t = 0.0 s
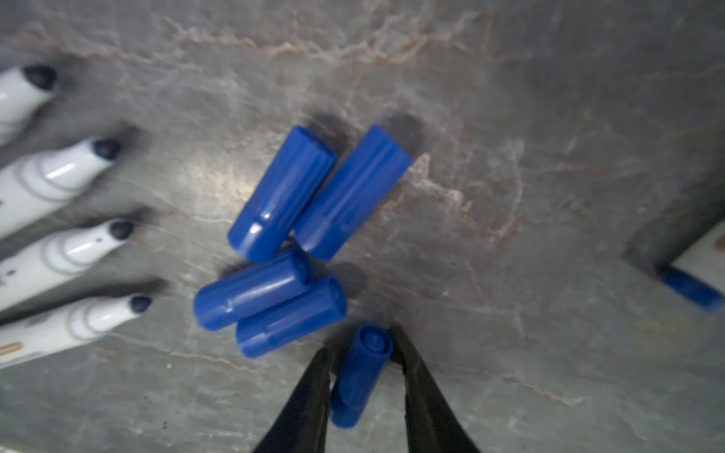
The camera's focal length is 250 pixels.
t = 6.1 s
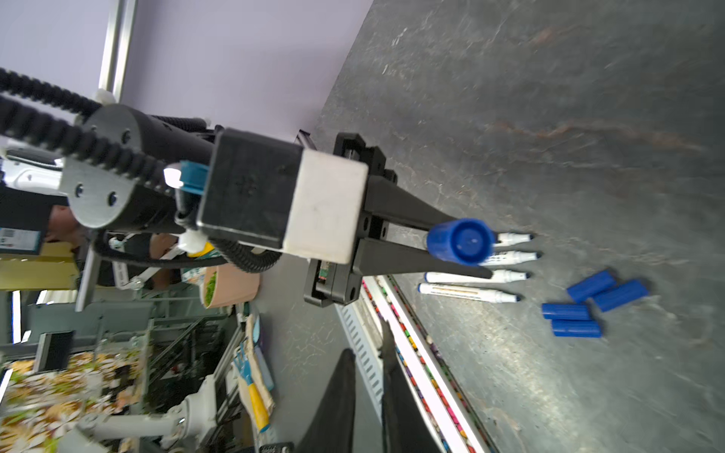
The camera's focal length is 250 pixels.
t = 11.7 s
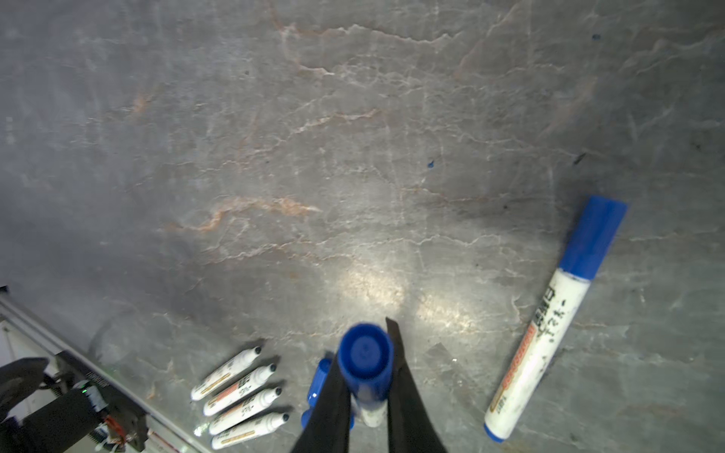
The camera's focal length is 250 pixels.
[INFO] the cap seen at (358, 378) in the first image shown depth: 0.08 metres
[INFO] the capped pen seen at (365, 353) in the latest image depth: 0.06 metres
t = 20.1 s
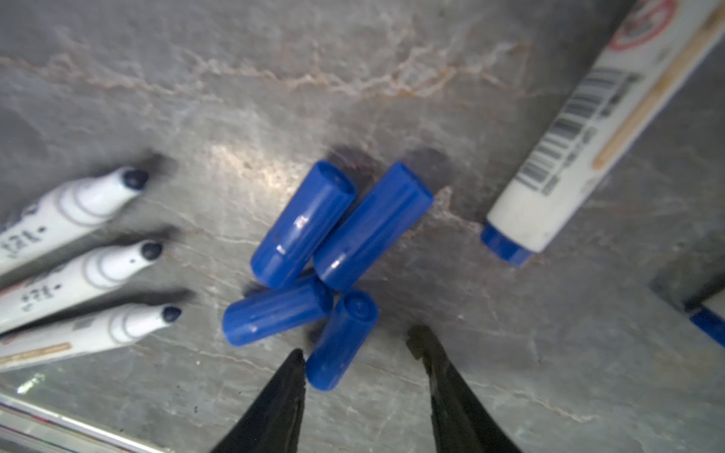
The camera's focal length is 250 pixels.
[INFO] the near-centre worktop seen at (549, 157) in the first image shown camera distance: 0.07 metres
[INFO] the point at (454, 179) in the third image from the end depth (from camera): 0.35 metres
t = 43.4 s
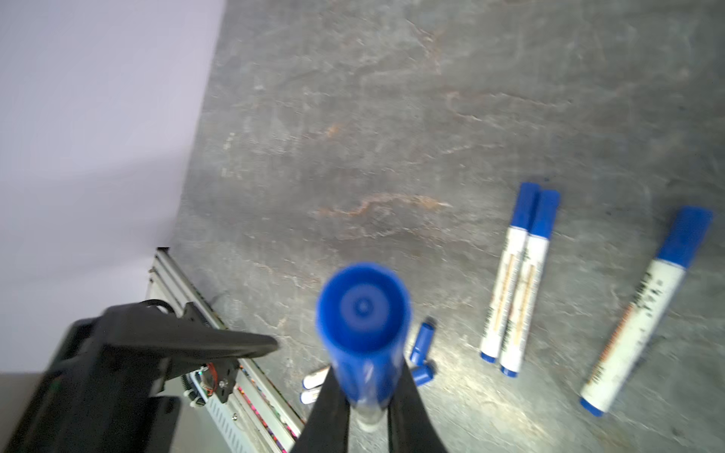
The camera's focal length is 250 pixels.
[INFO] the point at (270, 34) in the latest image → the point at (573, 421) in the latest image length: 0.59 metres
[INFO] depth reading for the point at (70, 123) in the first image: 0.07 metres
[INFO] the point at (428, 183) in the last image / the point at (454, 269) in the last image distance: 0.08 metres
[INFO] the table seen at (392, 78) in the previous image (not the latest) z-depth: 0.06 metres
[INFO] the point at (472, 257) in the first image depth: 0.08 metres
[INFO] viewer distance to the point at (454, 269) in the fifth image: 0.24 metres
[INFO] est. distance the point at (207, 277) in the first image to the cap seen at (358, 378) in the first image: 0.06 metres
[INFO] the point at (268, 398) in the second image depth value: 0.58 metres
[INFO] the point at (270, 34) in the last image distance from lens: 0.44 metres
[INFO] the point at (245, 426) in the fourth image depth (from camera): 0.06 metres
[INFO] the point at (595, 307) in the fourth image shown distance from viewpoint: 0.08 metres
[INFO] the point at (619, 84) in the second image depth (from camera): 0.24 metres
